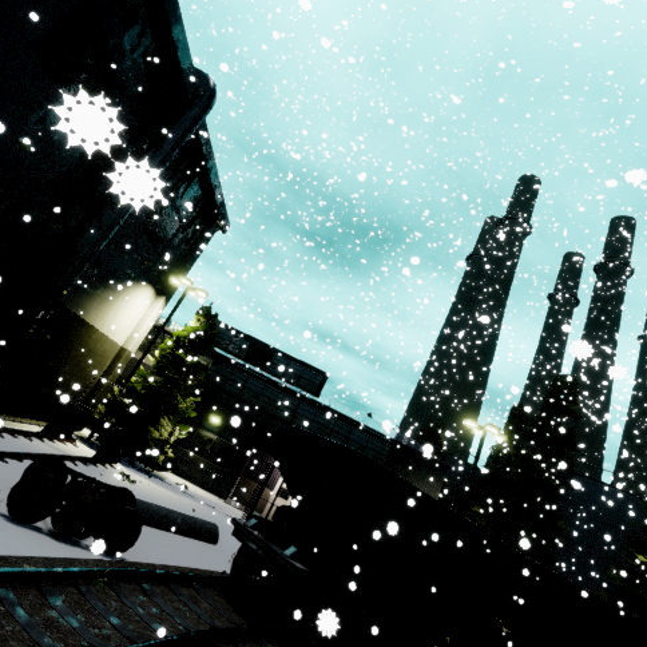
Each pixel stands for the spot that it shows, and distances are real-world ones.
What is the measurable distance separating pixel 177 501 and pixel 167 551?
767 cm

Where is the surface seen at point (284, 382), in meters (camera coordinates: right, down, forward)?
(-2.82, 4.12, 31.18)

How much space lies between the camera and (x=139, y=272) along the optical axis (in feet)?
77.8

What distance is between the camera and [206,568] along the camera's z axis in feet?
42.7

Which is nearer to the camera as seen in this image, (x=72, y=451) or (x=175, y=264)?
(x=72, y=451)

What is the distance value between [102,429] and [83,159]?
10631 millimetres

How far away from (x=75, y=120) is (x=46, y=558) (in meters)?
10.3

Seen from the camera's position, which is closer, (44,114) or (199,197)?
(44,114)

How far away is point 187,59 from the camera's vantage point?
16956mm

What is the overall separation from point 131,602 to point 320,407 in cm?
2117

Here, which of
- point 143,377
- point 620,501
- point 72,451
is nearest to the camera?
point 72,451

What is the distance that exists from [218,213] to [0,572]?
23.6 meters

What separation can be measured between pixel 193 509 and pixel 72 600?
42.1 feet

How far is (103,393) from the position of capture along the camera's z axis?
1008 inches

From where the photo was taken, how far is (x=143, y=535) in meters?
13.1

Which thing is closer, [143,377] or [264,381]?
[143,377]

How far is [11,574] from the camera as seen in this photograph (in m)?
6.91

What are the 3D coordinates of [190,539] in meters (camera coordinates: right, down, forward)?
(-4.47, 7.17, 15.17)

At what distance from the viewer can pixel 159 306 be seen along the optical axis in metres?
27.0

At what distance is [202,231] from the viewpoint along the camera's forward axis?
28600mm

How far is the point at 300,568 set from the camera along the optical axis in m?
10.3

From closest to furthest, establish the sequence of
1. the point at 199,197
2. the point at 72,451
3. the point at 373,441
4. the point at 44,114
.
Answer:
the point at 44,114
the point at 72,451
the point at 199,197
the point at 373,441

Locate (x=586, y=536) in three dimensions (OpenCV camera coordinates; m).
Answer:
(21.37, 17.15, 36.16)
